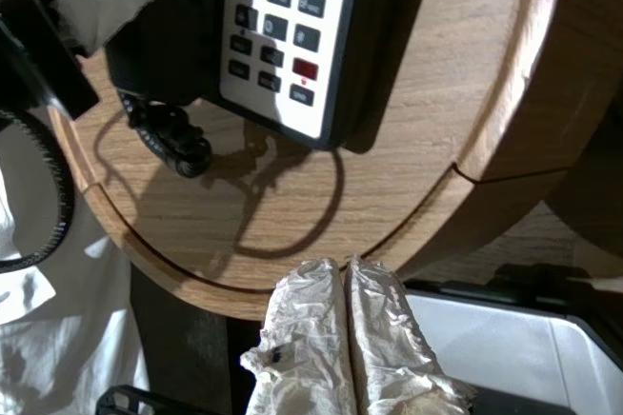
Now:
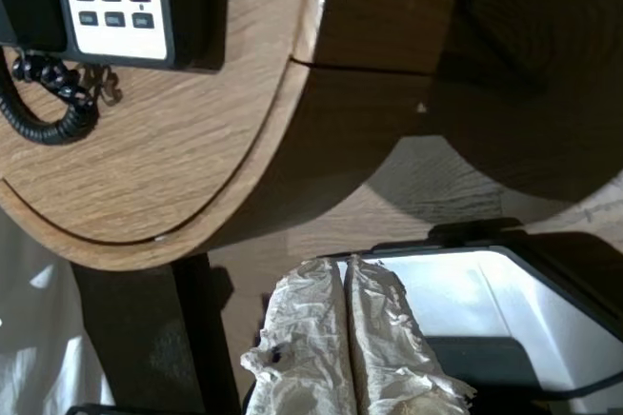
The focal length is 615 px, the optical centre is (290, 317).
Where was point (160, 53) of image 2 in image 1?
[314, 132]
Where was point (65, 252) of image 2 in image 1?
[153, 275]
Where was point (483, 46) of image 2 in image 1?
hidden
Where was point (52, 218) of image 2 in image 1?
[147, 238]
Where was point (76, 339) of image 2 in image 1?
[120, 312]
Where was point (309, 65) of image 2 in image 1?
[474, 181]
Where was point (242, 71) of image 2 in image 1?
[393, 162]
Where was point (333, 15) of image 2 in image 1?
[512, 136]
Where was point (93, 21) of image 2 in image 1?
[244, 74]
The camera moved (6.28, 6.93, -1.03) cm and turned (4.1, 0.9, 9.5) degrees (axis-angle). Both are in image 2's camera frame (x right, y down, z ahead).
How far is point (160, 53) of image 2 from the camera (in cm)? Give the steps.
In image 1: (314, 132)
Lens distortion: small
Without the rotation = (314, 132) rotated by (-4.1, -0.9, -9.5) degrees = (277, 178)
Disparity in y = 178 - 53 = 125 px
Pixels from centre = 178 - 317 = -139 px
Depth = (focal length * move down - pixels from centre * move ahead) / disparity = (615 * 6.93 - (-139) * (-1.03)) / 125 = (4261.95 - 143.17) / 125 = 4118.78 / 125 = 33.0 cm
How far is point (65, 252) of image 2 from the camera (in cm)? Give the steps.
In image 1: (153, 275)
Lens distortion: small
Without the rotation = (153, 275) rotated by (-4.1, -0.9, -9.5) degrees = (142, 343)
Disparity in y = 343 - 252 = 91 px
Pixels from centre = 343 - 317 = 26 px
Depth = (focal length * move down - pixels from centre * move ahead) / disparity = (615 * 6.93 - 26 * (-1.03)) / 91 = (4261.95 - (-26.78)) / 91 = 4288.73 / 91 = 47.1 cm
